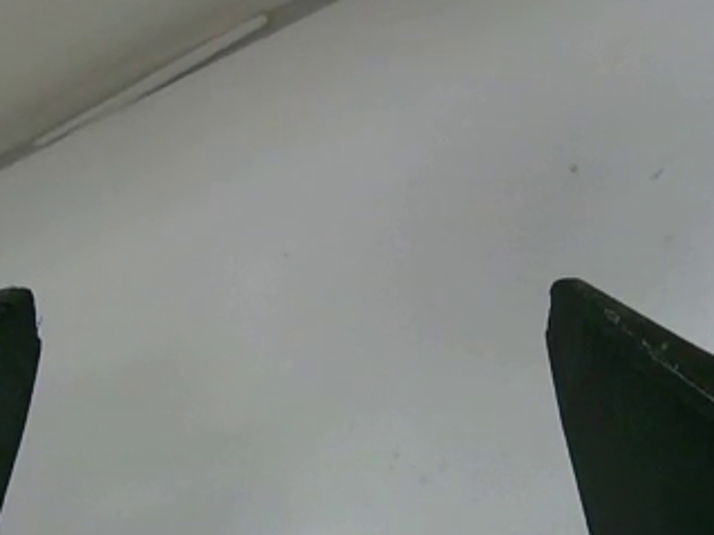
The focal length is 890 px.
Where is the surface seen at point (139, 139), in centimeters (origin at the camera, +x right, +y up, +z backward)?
(-15.8, 9.3, -63.1)

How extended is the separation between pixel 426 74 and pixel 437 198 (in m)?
0.08

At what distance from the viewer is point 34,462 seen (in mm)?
589

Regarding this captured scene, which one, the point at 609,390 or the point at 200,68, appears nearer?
the point at 609,390

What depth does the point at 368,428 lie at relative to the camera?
0.46 m

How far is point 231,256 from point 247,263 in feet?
0.05

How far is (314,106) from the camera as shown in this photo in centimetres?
54.5

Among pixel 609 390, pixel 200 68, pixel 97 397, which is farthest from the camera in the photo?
pixel 200 68

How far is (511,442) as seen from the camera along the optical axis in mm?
415

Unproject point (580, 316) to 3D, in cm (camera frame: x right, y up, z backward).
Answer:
(3.3, -0.7, -13.2)

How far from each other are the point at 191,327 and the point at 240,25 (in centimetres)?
22.2

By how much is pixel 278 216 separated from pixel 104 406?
0.554 ft

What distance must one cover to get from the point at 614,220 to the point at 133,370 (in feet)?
1.02

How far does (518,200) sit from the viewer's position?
1.469ft

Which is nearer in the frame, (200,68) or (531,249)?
(531,249)

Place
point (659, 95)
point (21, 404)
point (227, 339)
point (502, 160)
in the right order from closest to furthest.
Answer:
point (21, 404) → point (659, 95) → point (502, 160) → point (227, 339)

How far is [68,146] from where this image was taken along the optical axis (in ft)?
2.22

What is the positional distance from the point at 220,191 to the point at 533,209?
21.8 centimetres

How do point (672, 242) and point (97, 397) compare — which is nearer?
point (672, 242)

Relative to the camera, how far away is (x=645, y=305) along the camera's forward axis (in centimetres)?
39.9

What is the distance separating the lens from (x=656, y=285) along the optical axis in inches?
15.70

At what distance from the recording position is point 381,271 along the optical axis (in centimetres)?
48.1

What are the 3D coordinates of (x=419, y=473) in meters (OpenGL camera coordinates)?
(0.029, -0.098, -0.435)
